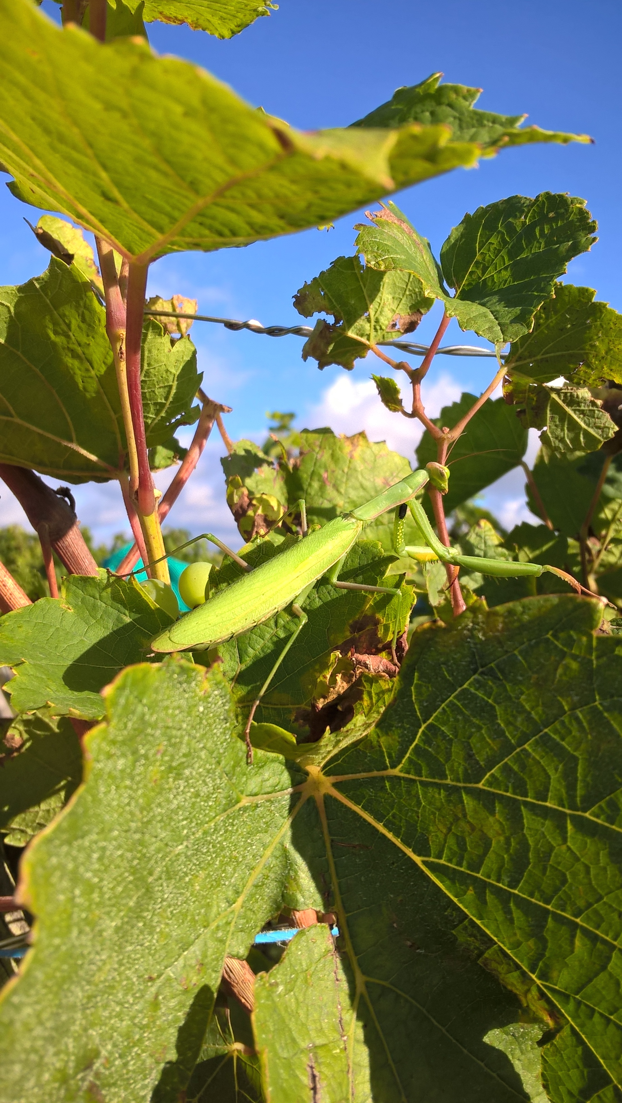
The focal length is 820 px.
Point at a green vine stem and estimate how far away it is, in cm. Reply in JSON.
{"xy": [137, 418], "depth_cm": 15.0}
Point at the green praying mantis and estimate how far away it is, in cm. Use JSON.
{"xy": [316, 566], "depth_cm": 17.3}
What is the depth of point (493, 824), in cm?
12.5
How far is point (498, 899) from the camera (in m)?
0.127
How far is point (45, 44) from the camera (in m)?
0.088
